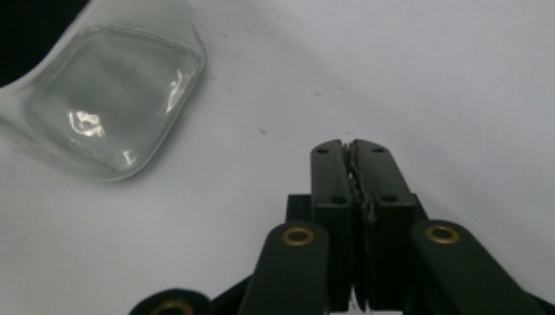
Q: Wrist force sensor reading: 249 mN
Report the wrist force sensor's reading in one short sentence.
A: The wrist force sensor reads 249 mN.
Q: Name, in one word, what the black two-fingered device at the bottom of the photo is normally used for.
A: Gripping
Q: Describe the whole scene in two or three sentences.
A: A black gripper with its two fingers closed together reaches in from the bottom of the photo over a plain, pale surface. At the upper left is part of a clear, shiny object with a rounded-square shape, next to a black area in the corner. A few small dark specks are scattered on the surface.
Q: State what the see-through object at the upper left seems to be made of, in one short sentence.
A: It seems to be made of clear plastic or glass.
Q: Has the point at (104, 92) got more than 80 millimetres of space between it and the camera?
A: Yes
